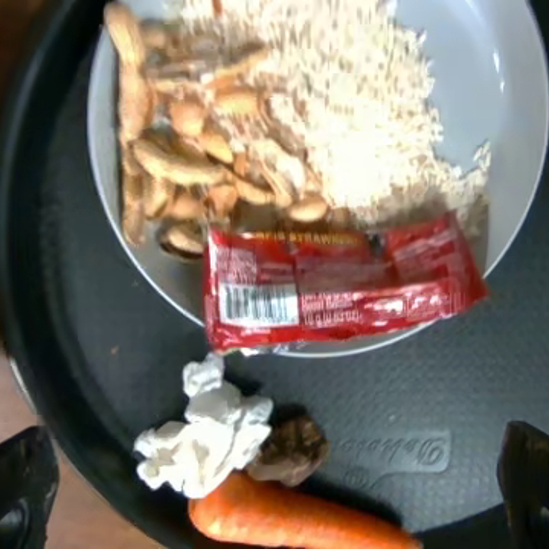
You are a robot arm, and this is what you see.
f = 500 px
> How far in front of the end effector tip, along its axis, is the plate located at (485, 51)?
About 161 millimetres, forward only.
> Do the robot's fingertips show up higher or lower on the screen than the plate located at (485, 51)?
The robot's fingertips are lower in the photo.
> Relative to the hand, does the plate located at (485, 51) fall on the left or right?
Should be right.
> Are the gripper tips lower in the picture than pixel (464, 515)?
No.
